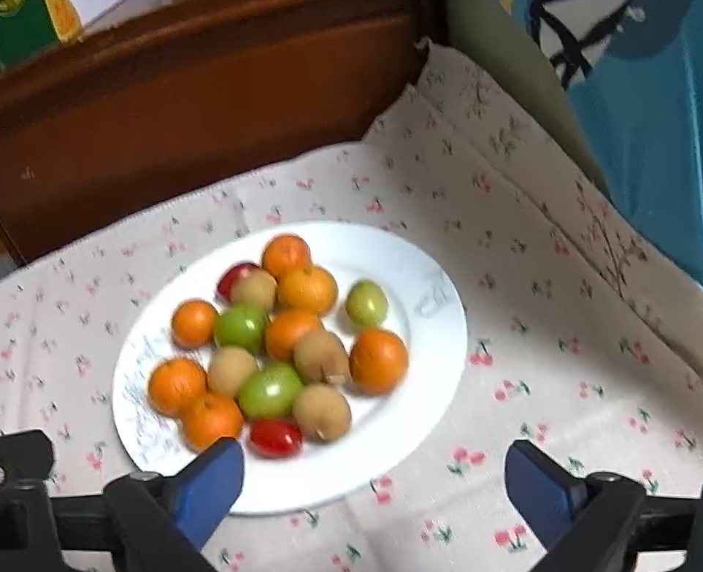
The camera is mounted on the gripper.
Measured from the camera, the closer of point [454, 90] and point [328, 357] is point [328, 357].
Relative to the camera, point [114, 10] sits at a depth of 416mm.
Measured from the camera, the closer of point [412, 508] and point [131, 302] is point [412, 508].
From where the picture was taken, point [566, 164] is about 262mm away.
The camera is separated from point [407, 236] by 367mm.
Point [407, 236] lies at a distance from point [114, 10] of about 339mm.
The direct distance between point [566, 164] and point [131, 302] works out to 296mm.
